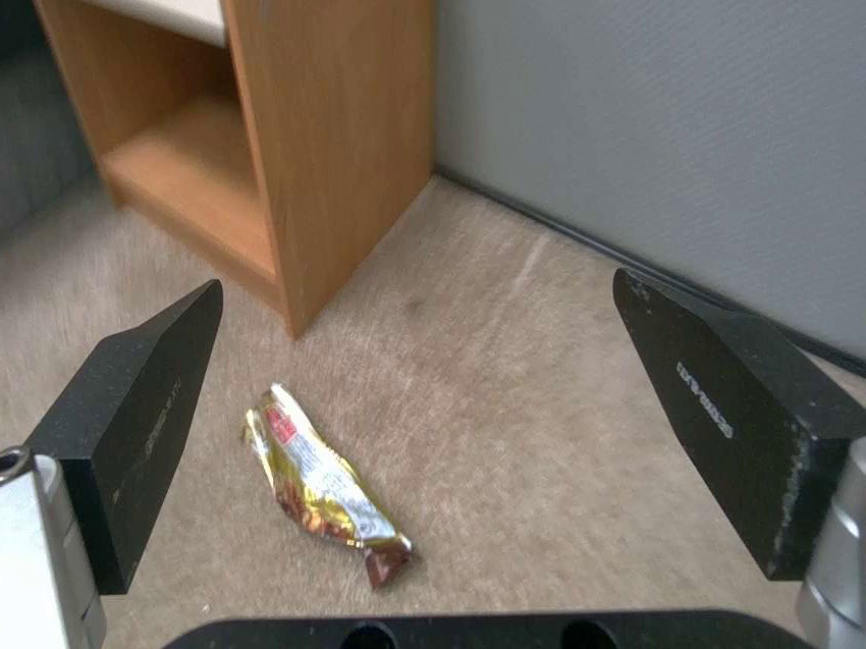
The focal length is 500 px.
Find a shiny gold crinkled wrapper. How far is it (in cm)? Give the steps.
Location: (326, 484)
Edges: (250, 409), (394, 577)
Size in pixels = sqrt((394 - 250)^2 + (577 - 409)^2) = 221 px
Real size: about 21.0 cm
Depth = focal length * real size / size in pixels = 500 * 21.0 / 221 = 47.5 cm
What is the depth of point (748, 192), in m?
0.521
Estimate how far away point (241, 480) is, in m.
0.516
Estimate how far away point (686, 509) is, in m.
0.457
